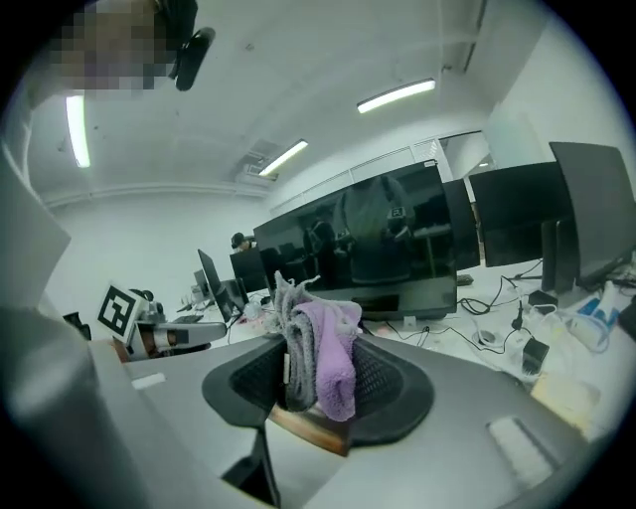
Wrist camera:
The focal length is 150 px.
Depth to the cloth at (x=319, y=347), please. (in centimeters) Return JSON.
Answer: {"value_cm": 8.7}
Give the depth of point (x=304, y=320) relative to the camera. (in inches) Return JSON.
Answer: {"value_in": 3.6}
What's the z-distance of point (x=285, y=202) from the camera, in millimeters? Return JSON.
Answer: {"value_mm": 3796}
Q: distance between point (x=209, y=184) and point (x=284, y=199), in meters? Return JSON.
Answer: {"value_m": 1.883}
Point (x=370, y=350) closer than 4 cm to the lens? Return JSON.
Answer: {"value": false}
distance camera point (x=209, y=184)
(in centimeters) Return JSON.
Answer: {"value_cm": 277.7}
